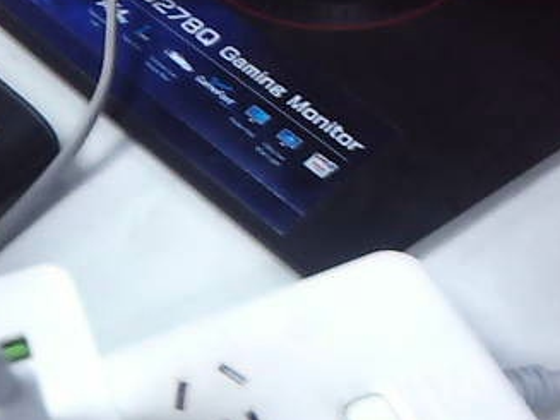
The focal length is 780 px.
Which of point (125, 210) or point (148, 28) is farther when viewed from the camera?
point (148, 28)

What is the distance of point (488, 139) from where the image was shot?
0.908 feet

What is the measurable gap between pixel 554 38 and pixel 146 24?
0.153 meters

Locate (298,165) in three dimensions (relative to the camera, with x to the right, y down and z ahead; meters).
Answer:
(0.006, -0.015, 0.262)

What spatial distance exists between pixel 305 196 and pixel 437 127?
5.6cm

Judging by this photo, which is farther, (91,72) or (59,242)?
(91,72)

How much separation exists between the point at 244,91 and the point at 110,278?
0.278 feet

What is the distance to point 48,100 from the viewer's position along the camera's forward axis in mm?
278

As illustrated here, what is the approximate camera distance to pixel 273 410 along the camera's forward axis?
187 mm

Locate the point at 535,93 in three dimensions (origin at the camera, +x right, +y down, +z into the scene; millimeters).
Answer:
(90, -41, 292)

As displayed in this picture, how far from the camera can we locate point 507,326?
0.797ft

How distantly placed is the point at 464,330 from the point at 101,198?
12.4cm

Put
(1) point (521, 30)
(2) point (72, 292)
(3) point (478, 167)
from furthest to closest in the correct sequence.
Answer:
(1) point (521, 30) > (3) point (478, 167) > (2) point (72, 292)

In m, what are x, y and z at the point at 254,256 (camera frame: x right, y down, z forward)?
(-0.008, 0.015, 0.249)

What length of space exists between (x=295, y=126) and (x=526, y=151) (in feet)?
0.259

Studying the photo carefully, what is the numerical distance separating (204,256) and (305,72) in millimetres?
81

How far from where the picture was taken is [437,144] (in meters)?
0.273

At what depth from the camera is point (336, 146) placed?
267 millimetres

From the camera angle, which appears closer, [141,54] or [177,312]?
[177,312]

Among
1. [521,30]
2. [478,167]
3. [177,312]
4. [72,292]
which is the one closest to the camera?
[72,292]

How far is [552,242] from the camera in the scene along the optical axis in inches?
10.37

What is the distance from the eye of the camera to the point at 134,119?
0.888ft

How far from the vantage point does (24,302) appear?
12.6 cm
